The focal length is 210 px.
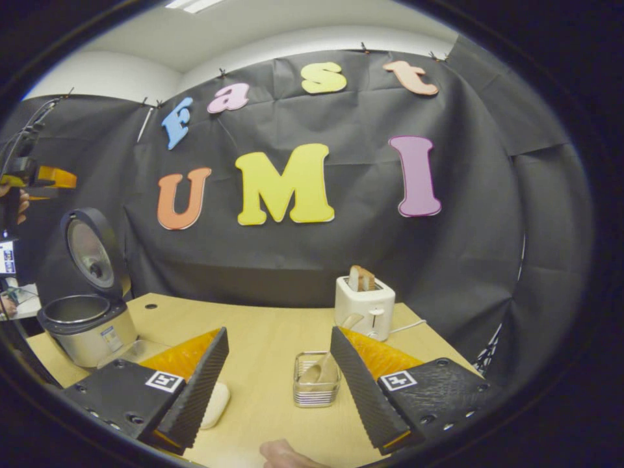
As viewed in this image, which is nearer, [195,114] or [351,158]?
[351,158]

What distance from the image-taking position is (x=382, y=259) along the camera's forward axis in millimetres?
697

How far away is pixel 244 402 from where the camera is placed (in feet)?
0.815

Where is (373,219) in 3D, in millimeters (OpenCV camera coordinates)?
(203, -57, 686)

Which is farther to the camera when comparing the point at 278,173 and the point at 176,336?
the point at 278,173

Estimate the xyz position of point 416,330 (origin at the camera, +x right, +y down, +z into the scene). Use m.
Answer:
(0.325, 0.305, 0.518)

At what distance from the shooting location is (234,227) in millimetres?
767

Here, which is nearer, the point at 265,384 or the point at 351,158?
the point at 265,384

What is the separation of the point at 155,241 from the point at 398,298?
108.6cm

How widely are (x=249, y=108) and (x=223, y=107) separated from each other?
0.503 ft

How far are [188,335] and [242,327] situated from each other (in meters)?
0.179

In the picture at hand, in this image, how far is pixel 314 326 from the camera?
1.984 ft

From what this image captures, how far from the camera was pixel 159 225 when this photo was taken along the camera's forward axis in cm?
83.0

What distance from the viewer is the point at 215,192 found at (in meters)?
0.785

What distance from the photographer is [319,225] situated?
718 millimetres

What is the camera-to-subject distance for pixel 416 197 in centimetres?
64.8

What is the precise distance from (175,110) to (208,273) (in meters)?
1.045

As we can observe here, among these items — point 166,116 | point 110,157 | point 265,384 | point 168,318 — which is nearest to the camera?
point 265,384

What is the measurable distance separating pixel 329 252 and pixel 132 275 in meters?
1.037

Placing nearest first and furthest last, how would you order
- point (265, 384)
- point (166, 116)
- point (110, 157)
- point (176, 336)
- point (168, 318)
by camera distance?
point (265, 384) → point (176, 336) → point (168, 318) → point (110, 157) → point (166, 116)

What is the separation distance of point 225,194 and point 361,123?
60.5cm

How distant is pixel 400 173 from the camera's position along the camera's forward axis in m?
0.659

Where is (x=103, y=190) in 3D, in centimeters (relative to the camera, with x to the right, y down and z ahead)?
(-105.8, -30.7, 69.5)
